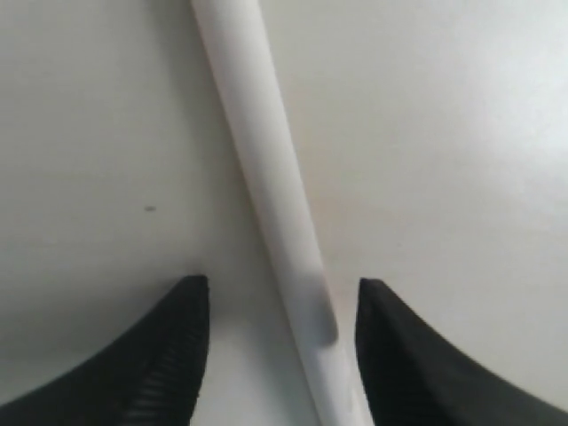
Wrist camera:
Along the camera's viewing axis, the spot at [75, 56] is 3.5 inches out.
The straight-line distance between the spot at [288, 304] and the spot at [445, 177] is 2.3 inches.
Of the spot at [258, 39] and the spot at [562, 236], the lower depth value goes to the spot at [258, 39].
